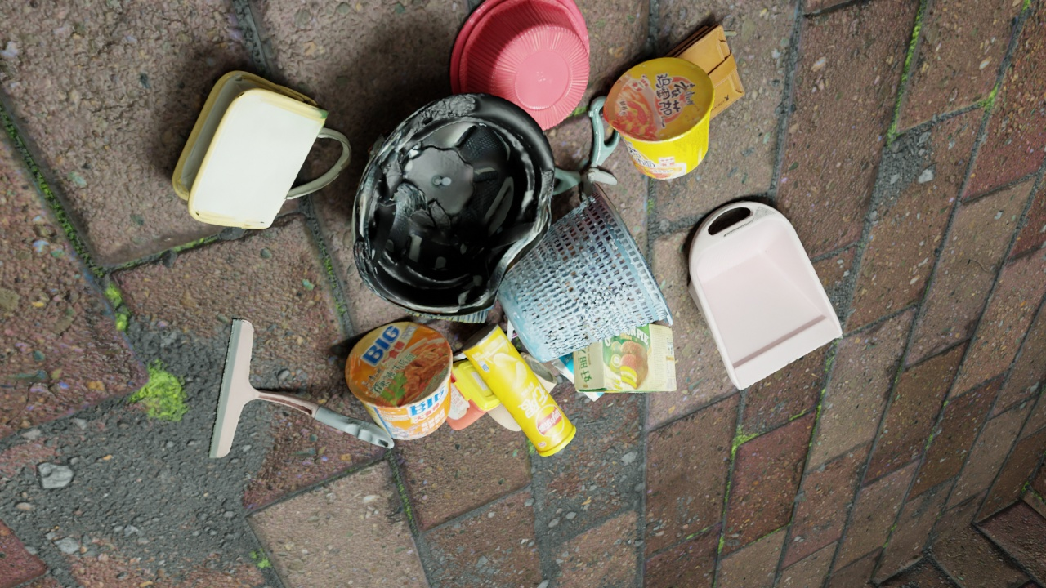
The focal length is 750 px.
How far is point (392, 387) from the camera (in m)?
1.024
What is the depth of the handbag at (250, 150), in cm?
85.2
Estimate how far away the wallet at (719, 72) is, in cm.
106.2
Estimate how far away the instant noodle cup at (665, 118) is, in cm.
101.2
